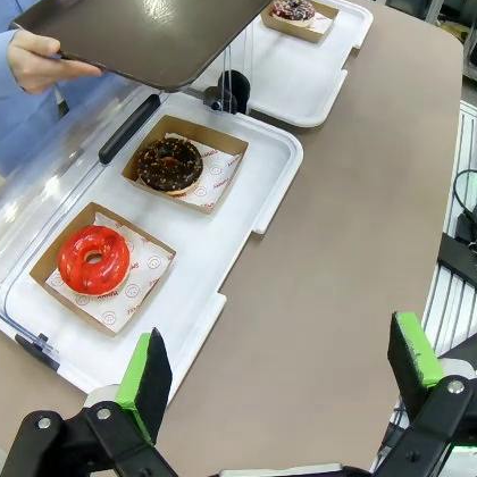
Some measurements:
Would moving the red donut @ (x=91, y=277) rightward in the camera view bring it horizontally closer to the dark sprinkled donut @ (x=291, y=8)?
yes
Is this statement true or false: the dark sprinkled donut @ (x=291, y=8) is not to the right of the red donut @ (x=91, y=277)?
false
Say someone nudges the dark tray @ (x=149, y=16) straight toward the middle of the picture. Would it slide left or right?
right
